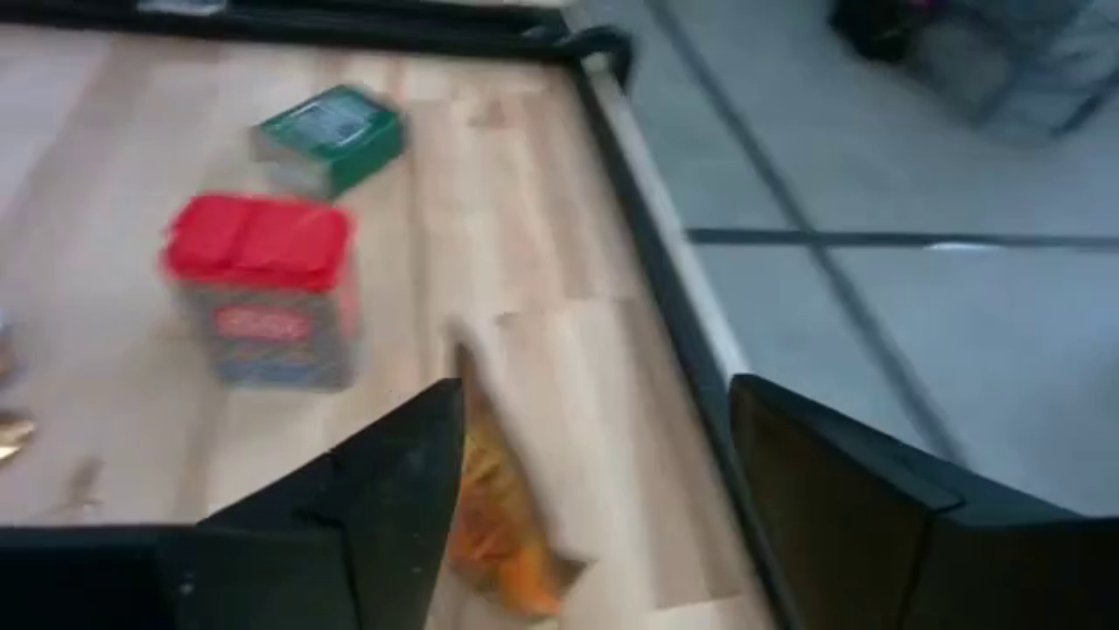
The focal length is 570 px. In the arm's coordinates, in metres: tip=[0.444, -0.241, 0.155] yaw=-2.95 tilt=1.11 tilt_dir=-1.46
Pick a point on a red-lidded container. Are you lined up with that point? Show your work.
Red-lidded container: at (257, 265)
Going straight down, the gripper lands: below the picture
Offset right in the picture: about -0.113 m
Offset up in the picture: about 0.098 m
Picture right, in the arm's axes = (cos(yaw), sin(yaw)) = (cos(-2.95), sin(-2.95)) = (-0.982, -0.190)
Picture up, in the arm's axes = (-sin(yaw), cos(yaw)) = (0.190, -0.982)
Move = offset right * picture right + offset up * picture up = -0.113 * (-0.982, -0.190) + 0.098 * (0.190, -0.982) = (0.130, -0.075) m
Target = tip + move = (0.444, -0.241) + (0.130, -0.075) = (0.574, -0.316) m
Length of the move = sqrt(0.130^2 + (-0.075)^2) = 0.150 m
Lined up (within 0.02 m)? 0.150 >= 0.02, so no
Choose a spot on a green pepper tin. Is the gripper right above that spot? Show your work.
Green pepper tin: at (327, 140)
Going straight down, the gripper lands: below the picture
Offset right in the picture: about -0.134 m
Offset up in the picture: about 0.252 m
Picture right, in the arm's axes = (cos(yaw), sin(yaw)) = (cos(-2.95), sin(-2.95)) = (-0.982, -0.190)
Picture up, in the arm's axes = (-sin(yaw), cos(yaw)) = (0.190, -0.982)
Move = offset right * picture right + offset up * picture up = -0.134 * (-0.982, -0.190) + 0.252 * (0.190, -0.982) = (0.179, -0.222) m
Target = tip + move = (0.444, -0.241) + (0.179, -0.222) = (0.623, -0.463) m
Length of the move = sqrt(0.179^2 + (-0.222)^2) = 0.285 m
Lined up (within 0.02 m)? 0.285 >= 0.02, so no
